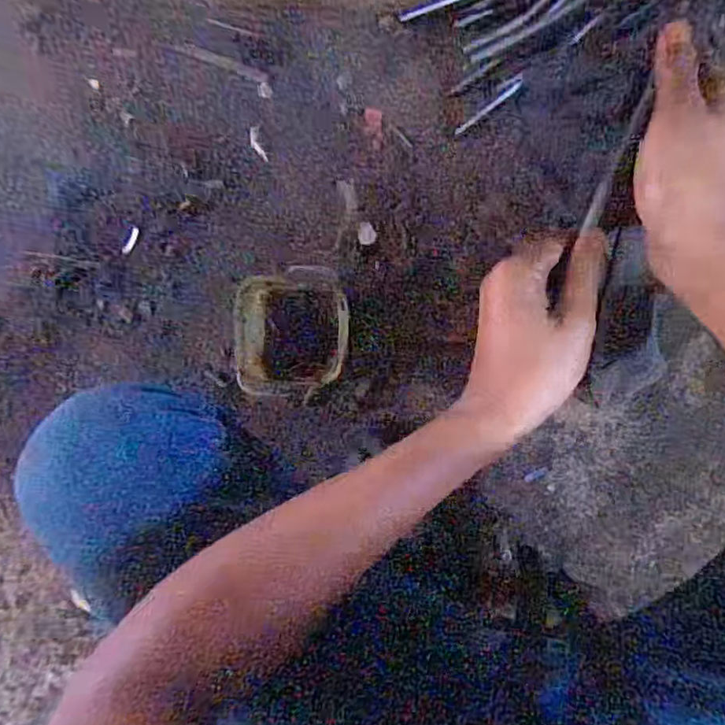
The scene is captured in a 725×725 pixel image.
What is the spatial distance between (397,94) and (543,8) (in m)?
0.22

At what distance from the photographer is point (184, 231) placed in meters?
0.89

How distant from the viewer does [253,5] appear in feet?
2.71

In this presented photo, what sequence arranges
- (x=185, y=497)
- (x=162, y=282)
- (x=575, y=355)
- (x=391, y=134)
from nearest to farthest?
(x=575, y=355) → (x=391, y=134) → (x=162, y=282) → (x=185, y=497)

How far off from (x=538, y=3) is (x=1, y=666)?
1106 millimetres

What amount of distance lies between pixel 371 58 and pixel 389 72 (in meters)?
0.03

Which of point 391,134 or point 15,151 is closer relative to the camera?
point 391,134

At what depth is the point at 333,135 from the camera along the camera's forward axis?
0.83 m

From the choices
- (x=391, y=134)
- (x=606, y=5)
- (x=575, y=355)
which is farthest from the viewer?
(x=391, y=134)

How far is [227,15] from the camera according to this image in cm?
83.6

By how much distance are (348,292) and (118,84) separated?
17.59 inches

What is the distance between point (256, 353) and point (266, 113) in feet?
1.06

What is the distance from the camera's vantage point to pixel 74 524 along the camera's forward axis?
0.94 m

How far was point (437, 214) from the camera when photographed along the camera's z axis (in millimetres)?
790

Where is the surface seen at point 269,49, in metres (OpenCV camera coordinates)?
(-0.105, -0.402, 0.838)

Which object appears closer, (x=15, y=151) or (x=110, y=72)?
(x=110, y=72)

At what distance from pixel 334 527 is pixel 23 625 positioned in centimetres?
80.1

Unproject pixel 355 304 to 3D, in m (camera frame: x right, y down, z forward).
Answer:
(0.002, -0.069, 0.771)

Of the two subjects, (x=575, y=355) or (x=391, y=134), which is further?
(x=391, y=134)

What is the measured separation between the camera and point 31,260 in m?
0.95

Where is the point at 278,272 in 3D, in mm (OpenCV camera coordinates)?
(-92, -106, 774)

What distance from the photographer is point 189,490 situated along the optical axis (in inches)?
41.55

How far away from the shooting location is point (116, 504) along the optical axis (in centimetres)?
97.9
